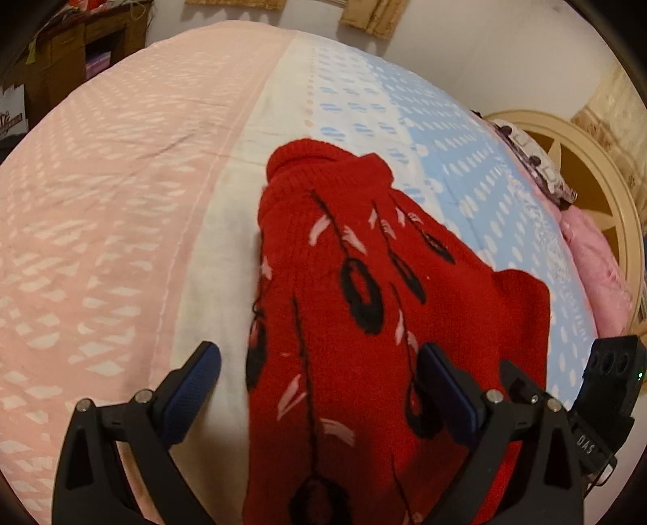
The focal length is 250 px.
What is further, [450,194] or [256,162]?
[450,194]

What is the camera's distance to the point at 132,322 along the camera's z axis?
0.10 meters

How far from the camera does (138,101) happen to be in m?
0.18

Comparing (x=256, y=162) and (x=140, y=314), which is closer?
(x=140, y=314)

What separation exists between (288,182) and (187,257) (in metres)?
0.07

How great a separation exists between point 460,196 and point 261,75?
0.35 metres

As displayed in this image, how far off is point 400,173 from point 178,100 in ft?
0.89

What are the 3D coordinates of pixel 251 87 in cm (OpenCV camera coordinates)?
(-8.5, -24.9, 25.0)

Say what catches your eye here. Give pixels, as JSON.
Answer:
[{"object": "small red knitted sweater", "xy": [364, 307]}, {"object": "cream headboard", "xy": [599, 182]}, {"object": "pink pillow", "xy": [599, 263]}, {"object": "bed cover", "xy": [101, 202]}]

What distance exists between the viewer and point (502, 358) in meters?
0.13

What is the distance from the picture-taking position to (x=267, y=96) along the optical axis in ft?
0.82

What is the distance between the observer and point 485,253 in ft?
0.82

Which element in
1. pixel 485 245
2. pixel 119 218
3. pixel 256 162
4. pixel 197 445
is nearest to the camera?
pixel 197 445

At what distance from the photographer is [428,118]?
17.21 inches

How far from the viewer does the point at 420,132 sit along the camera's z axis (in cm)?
36.2

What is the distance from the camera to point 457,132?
0.48 m

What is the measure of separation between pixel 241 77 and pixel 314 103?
0.12 meters

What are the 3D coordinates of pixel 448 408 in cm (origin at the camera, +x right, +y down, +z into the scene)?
(4.8, 4.8, 7.0)
